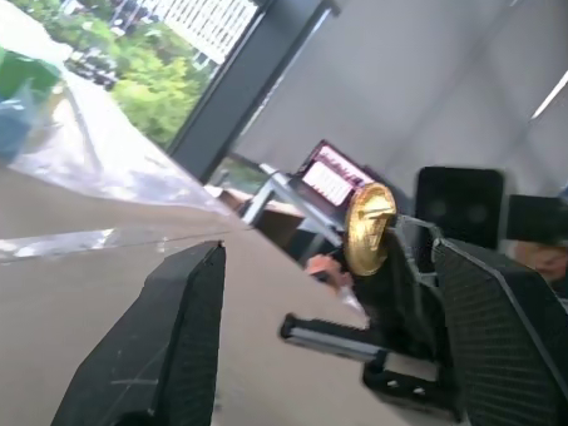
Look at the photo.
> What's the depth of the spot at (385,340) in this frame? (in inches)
The z-distance from the camera to the spot at (385,340) is 7.3 inches.
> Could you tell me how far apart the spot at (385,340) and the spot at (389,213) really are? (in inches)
As the crow flies, the spot at (385,340) to the spot at (389,213) is 2.5 inches.
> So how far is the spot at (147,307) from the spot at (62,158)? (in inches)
Taking depth into account, the spot at (147,307) and the spot at (62,158) are 19.1 inches apart.
